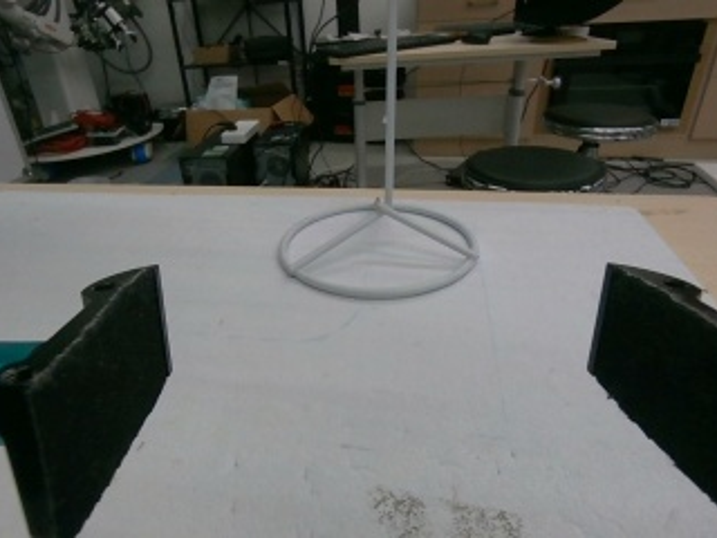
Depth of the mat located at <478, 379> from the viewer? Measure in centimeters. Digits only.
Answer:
22.8
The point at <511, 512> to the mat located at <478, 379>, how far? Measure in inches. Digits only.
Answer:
2.6
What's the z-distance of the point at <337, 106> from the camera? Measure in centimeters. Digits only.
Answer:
280.7
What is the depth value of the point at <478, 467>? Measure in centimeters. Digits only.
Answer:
18.6
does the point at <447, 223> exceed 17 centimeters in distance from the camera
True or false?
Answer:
true
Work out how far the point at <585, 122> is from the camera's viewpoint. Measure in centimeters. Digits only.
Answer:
147.5
